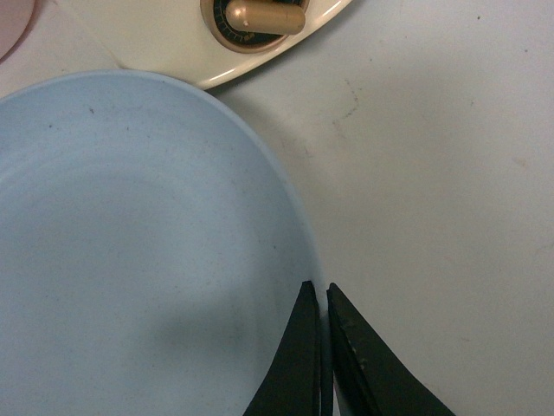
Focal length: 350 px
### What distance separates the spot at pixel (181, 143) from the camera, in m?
0.140 meters

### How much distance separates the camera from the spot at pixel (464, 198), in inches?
4.9 inches

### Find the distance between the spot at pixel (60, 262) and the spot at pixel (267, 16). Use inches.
5.1 inches

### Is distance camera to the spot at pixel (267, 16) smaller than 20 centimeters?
Yep

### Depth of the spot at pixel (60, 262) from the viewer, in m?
0.147 meters

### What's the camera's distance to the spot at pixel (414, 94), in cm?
13.9 centimeters

